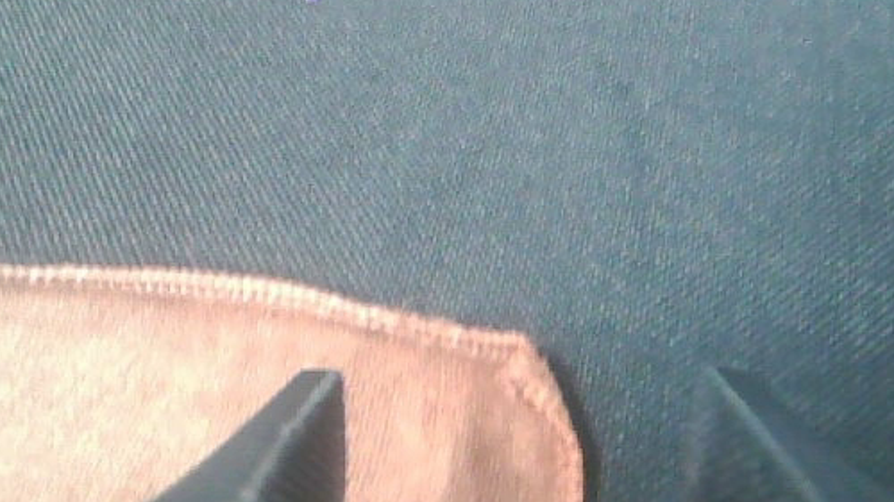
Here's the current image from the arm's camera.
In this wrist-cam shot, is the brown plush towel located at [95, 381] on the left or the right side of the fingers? left
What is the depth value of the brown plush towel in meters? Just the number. 0.157
